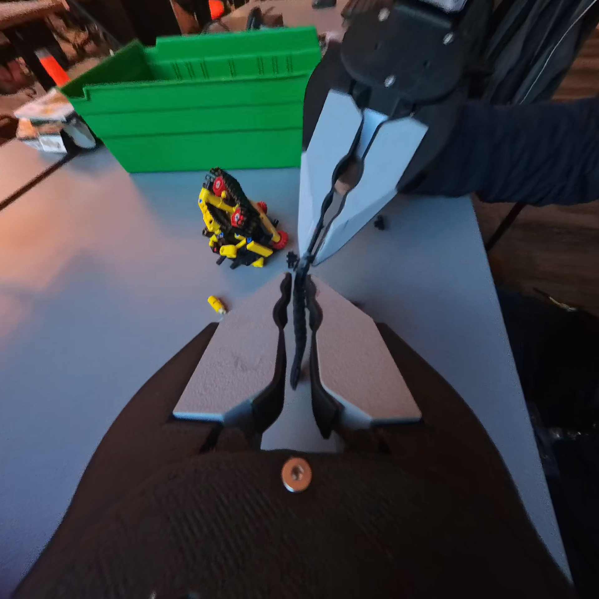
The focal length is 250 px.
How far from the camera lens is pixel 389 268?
23.4cm

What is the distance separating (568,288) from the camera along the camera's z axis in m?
1.07

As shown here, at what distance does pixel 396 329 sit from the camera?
0.20 metres

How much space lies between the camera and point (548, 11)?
0.65 metres

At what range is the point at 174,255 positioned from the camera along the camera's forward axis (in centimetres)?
26.3

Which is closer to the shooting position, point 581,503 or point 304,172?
point 304,172

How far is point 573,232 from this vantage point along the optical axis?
4.096ft

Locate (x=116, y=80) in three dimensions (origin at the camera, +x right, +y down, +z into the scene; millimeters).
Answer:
(-253, -303, 347)

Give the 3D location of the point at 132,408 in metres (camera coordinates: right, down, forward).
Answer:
(-0.044, 0.028, 0.066)

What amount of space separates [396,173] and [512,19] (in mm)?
1139

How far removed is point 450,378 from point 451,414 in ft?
0.43

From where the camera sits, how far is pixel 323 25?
0.80 m

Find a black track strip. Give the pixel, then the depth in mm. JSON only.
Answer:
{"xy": [299, 327], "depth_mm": 154}

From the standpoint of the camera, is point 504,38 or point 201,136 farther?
point 504,38

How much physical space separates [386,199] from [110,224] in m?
0.32

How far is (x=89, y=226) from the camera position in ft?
0.99

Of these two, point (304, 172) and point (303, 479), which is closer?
point (303, 479)

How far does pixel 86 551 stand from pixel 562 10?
1.19 metres
